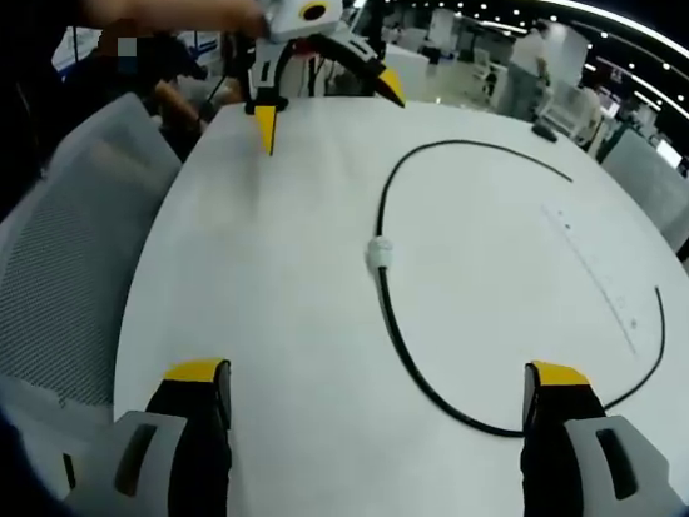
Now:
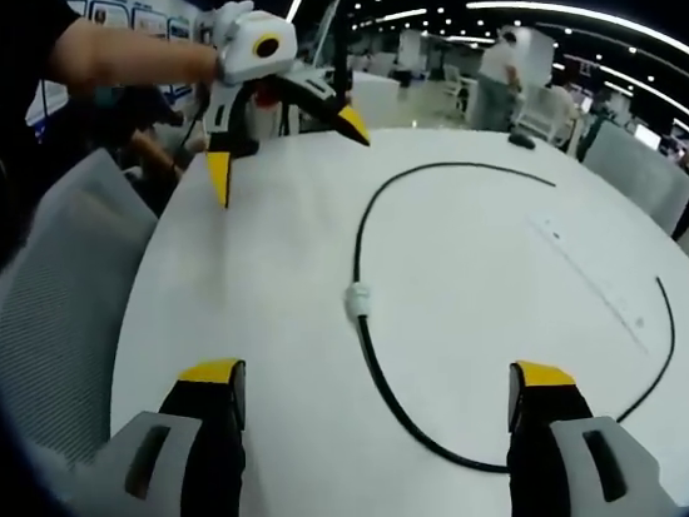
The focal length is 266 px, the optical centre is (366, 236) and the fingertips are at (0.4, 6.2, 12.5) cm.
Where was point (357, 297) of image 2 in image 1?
[378, 250]
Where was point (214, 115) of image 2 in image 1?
[260, 71]
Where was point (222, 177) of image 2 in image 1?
[269, 127]
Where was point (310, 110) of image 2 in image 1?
[352, 69]
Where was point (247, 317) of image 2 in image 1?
[270, 261]
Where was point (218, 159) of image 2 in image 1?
[265, 112]
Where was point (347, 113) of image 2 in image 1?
[387, 76]
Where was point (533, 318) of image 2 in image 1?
[538, 301]
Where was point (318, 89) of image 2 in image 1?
[361, 50]
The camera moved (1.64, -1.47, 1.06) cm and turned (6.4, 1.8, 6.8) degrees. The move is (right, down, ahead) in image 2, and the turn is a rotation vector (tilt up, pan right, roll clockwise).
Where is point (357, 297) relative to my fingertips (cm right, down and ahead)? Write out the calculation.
Match in image 1: (378, 250)
Lens distortion: small
Corrected for the turn = (378, 250) rotated by (-6.4, -1.8, -6.8) degrees = (373, 279)
Parallax in y = 279 - 297 = -18 px
Pixels from centre = 279 - 236 = 43 px
Depth = (focal length * move down - pixels from centre * move ahead) / parallax = (266 * (-1.47) - 43 * 1.06) / (-18) = (-391.02 - 45.58) / (-18) = -436.6 / (-18) = 24.3 cm
Right of the camera = (x - centre x) * depth / focal length = (357 - 366) * 24.3 / 266 = -0.8 cm
Down from the camera = (y - centre y) * depth / focal length = (297 - 236) * 24.3 / 266 = 5.6 cm
From the fingertips = (right, down, depth) - fingertips = (-0.8, 5.6, 24.3) - (0.4, 6.2, 12.5) = (-1.2, -0.6, 11.8) cm
Between the fingers? no
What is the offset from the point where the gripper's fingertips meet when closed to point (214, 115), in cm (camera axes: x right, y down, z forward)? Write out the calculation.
Match in image 1: (260, 71)
Lens distortion: too large to triangulate
Depth: about 21.2 cm
Right of the camera: about -15.0 cm
Down from the camera: about -12.0 cm
From the fingertips = (right, down, depth) - fingertips = (-15.0, -12.0, 21.2) - (0.4, 6.2, 12.5) = (-15.4, -18.2, 8.7) cm
Between the fingers? no
